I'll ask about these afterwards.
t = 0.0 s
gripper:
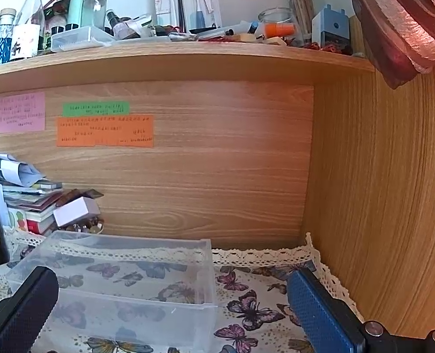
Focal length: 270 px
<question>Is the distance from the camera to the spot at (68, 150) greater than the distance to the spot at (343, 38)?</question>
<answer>yes</answer>
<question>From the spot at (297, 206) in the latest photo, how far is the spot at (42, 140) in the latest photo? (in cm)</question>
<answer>56.0 centimeters</answer>
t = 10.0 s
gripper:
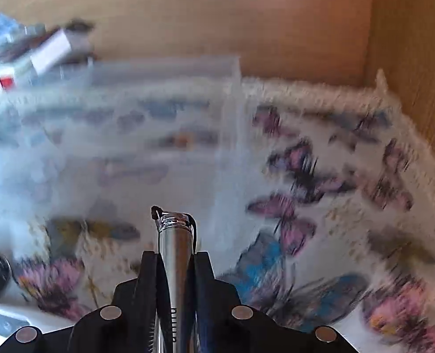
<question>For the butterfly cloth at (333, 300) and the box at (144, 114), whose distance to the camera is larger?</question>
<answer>the box</answer>
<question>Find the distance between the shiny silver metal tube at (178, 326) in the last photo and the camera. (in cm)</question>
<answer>8.6 centimeters</answer>
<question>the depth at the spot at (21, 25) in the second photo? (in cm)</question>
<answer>32.8 centimeters</answer>
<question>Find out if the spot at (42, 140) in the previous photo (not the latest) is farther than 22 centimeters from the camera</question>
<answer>yes</answer>
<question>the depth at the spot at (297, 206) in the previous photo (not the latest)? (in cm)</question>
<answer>55.7 centimeters</answer>
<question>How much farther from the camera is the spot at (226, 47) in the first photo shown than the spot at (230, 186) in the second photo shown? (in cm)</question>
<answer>6.2 centimeters</answer>
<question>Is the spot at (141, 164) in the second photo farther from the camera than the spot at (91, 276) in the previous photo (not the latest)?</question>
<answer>no</answer>
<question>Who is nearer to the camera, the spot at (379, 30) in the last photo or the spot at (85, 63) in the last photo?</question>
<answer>the spot at (379, 30) in the last photo</answer>
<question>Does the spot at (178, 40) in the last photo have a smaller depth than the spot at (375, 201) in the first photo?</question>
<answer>no</answer>
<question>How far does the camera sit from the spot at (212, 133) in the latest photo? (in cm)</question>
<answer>27.7 centimeters</answer>
